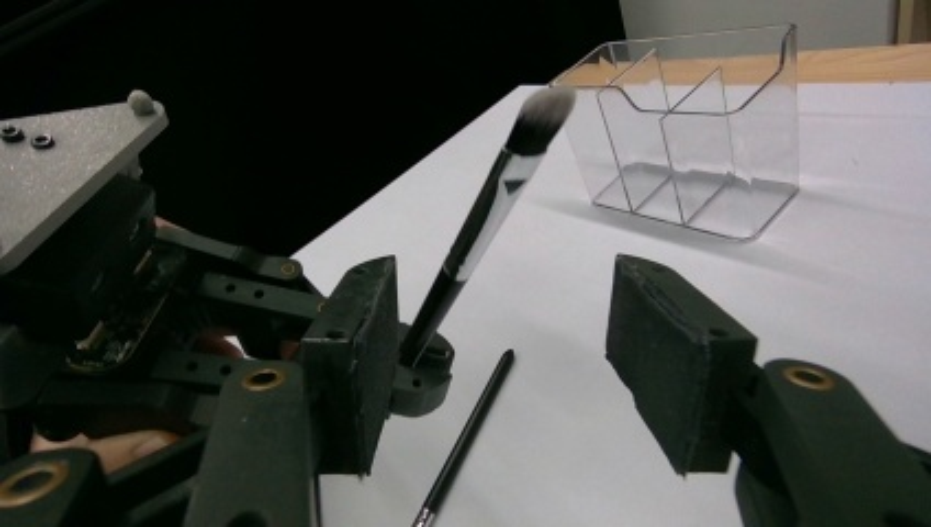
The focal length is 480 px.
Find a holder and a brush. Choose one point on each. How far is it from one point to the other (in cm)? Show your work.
Holder: at (683, 121), depth ≈ 25.3 cm
Brush: at (547, 104), depth ≈ 8.2 cm
Offset in the image plane ≈ 11.3 cm
Depth offset = 25.3 - 8.2 = 17.1 cm
Total distance = √(offset in the image plane² + depth offset²) = √(11.3² + 17.1²) = 20.5 cm
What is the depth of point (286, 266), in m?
0.17
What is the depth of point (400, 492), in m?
0.25
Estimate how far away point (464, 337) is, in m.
0.32
